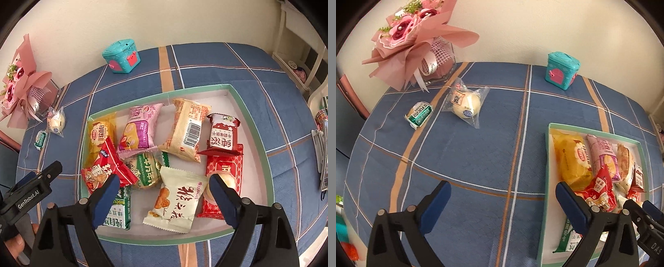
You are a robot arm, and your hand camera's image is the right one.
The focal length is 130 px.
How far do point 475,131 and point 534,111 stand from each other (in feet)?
0.422

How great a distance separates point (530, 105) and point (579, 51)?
0.286m

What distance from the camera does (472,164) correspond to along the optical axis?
0.678ft

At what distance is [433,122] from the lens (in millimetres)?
253

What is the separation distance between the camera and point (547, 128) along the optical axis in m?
0.208

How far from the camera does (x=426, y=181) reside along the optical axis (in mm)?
191

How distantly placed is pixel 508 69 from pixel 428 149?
0.311 metres

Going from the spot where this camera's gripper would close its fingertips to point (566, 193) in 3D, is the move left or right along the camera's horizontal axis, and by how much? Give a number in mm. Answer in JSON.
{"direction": "right", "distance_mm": 51}

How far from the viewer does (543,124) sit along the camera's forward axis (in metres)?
0.237

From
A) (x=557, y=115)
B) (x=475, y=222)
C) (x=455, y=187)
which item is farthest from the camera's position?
(x=557, y=115)

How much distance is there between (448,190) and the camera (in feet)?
0.309

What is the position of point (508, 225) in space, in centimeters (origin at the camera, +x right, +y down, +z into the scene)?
(0.9, 12.1, 16.0)

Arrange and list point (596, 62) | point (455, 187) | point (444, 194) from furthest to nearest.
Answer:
point (596, 62) → point (455, 187) → point (444, 194)

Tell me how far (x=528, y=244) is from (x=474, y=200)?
0.110 meters

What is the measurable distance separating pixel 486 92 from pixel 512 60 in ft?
0.747

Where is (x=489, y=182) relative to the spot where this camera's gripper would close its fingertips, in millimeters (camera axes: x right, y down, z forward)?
(-19, 25, 63)

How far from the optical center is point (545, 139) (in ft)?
0.719

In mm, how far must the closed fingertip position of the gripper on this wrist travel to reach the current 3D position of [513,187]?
69

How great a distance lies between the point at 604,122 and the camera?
0.238 meters

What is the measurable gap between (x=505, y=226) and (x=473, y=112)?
0.202m

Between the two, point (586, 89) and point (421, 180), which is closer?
point (421, 180)

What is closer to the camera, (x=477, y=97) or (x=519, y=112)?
(x=477, y=97)

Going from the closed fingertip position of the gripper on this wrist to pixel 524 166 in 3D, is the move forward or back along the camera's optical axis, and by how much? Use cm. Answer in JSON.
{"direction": "forward", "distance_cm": 7.3}

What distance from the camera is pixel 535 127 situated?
0.235 m

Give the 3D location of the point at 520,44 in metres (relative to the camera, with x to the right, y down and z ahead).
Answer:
(0.057, -0.317, 0.305)

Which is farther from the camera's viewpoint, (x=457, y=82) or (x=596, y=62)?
(x=596, y=62)

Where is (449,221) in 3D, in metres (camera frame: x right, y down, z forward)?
(-0.083, 0.123, 0.160)
